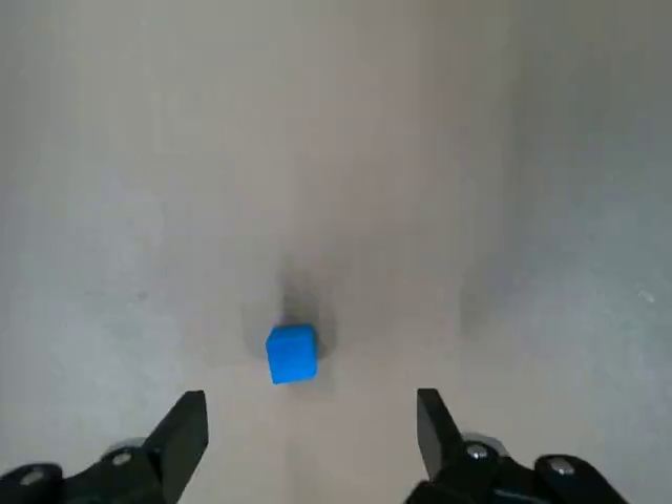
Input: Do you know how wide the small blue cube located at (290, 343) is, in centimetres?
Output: About 2.1 cm.
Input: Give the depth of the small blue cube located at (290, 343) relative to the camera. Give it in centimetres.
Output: Approximately 17.2 cm.
